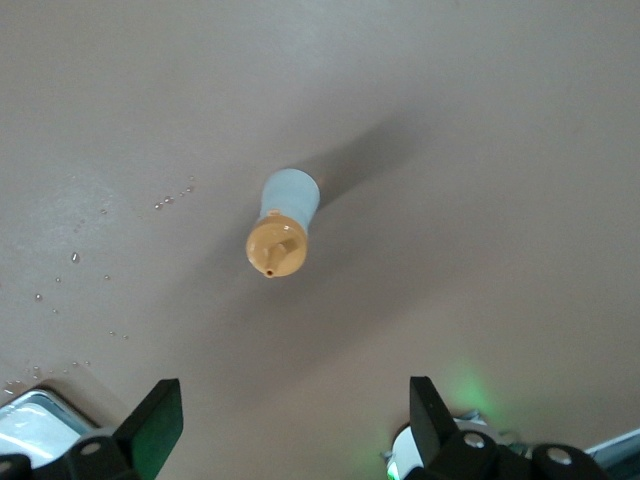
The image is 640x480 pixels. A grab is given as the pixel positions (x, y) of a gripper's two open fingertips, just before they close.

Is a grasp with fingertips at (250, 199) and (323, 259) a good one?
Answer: Yes

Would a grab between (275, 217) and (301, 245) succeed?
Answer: No

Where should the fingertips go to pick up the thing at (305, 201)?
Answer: [[242, 223], [318, 244]]

